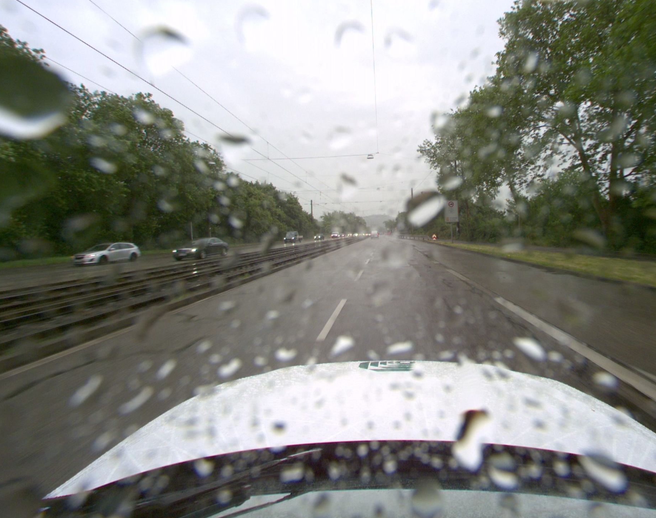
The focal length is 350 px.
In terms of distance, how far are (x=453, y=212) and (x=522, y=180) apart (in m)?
11.4

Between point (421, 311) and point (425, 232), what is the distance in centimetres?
6602

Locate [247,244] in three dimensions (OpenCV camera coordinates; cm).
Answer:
(-1362, -267, 6464)

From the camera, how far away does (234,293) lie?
983cm

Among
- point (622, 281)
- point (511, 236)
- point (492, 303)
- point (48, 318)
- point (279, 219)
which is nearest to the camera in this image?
point (492, 303)

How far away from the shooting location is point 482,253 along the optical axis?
20651mm

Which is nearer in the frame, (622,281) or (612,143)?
(622,281)

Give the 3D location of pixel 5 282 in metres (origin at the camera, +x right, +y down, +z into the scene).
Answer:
(-12.69, 0.82, 16.37)

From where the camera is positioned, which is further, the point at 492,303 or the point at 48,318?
the point at 48,318

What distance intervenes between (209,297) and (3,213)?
27481 mm

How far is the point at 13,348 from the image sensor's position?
19.5ft

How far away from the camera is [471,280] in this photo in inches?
396

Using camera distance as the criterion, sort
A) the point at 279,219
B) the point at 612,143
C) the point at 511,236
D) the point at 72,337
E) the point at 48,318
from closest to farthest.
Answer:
the point at 72,337 → the point at 48,318 → the point at 612,143 → the point at 511,236 → the point at 279,219

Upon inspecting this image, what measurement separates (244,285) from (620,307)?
9408mm

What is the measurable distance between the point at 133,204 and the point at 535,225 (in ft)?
142

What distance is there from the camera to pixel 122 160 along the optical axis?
33.9 metres

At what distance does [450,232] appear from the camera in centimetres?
5204

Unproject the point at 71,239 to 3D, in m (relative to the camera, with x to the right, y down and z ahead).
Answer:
(-25.63, -2.23, 40.17)

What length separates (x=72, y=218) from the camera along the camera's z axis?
41062mm

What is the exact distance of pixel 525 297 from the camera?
7327 millimetres

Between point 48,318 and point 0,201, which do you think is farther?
point 0,201

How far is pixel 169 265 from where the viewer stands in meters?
19.2

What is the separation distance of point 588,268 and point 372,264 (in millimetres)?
8948
